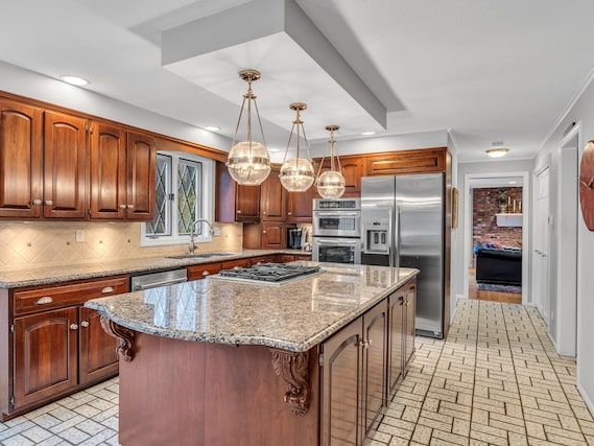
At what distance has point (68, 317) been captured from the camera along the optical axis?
2650 mm

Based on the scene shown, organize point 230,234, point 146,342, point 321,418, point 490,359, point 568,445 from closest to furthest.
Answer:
point 321,418 → point 146,342 → point 568,445 → point 490,359 → point 230,234

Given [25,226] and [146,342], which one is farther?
[25,226]

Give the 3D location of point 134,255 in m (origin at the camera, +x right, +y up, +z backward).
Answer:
(-1.72, -0.34, -3.91)

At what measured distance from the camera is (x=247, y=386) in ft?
5.19

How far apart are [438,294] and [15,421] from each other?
400 centimetres

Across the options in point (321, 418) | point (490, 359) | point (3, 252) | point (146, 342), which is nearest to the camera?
point (321, 418)

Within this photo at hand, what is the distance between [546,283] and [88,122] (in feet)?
18.6

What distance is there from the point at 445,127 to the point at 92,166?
3672 millimetres

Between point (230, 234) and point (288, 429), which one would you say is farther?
point (230, 234)

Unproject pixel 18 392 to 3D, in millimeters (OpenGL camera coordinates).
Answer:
(-1812, -1099, -2394)

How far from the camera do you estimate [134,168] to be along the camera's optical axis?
141 inches

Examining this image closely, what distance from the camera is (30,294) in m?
2.43

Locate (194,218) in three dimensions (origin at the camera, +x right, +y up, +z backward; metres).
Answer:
(-1.35, 0.06, -4.91)

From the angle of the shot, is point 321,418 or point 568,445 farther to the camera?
point 568,445

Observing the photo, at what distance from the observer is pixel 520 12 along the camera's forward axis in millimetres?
1967

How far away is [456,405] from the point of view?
275cm

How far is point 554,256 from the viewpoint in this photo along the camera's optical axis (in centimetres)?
424

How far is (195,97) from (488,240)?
10.7 m

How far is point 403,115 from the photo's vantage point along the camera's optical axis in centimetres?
385

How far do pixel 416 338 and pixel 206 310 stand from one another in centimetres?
336

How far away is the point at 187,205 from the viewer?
4799 mm

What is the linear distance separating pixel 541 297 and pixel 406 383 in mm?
3698
